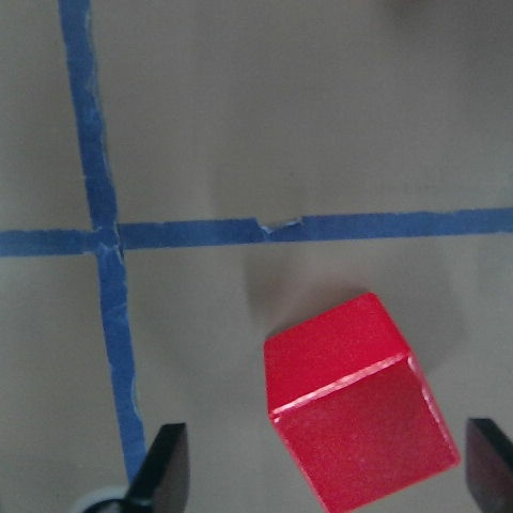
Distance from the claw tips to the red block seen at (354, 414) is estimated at 0.5 in.
